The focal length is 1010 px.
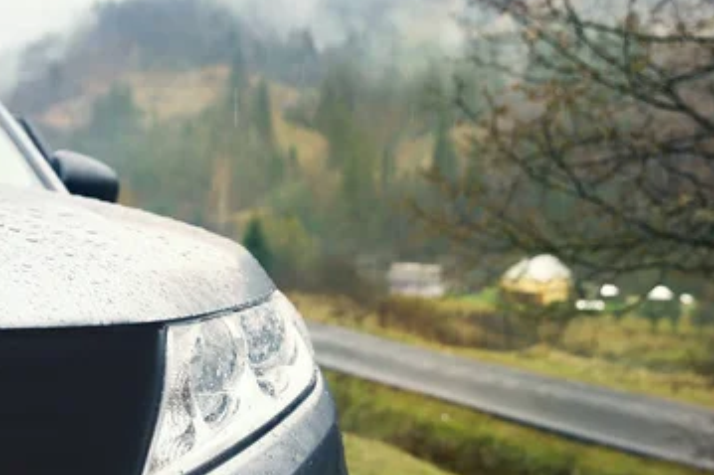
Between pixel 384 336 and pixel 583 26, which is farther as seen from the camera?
pixel 384 336

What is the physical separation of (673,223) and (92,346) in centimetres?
959

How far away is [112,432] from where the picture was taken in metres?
1.14

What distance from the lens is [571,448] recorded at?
3511cm

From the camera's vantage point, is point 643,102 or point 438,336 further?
point 438,336

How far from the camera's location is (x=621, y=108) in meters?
9.77

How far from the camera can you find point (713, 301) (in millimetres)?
12059

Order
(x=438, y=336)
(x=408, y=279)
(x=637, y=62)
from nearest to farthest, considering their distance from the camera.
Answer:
(x=637, y=62) < (x=408, y=279) < (x=438, y=336)

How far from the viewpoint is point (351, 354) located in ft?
156

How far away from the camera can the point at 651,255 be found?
10369 millimetres

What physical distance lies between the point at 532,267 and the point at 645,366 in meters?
28.3

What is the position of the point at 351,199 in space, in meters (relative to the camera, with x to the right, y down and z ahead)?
(-0.34, -2.04, 54.69)

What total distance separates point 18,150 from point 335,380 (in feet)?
132

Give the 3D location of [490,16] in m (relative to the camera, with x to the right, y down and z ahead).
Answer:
(1.33, -2.22, 10.23)

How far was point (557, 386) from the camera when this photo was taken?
42187 mm

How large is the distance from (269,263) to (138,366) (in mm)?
52960

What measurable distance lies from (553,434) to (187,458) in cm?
3572

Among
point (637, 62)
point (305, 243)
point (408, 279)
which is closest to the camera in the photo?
point (637, 62)

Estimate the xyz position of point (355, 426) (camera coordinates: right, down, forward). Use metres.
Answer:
(-0.10, 6.93, 37.51)

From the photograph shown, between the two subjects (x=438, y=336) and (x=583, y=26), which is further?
(x=438, y=336)

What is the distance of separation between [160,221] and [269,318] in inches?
14.9

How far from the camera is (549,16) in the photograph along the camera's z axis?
9507 mm

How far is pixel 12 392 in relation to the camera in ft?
3.44
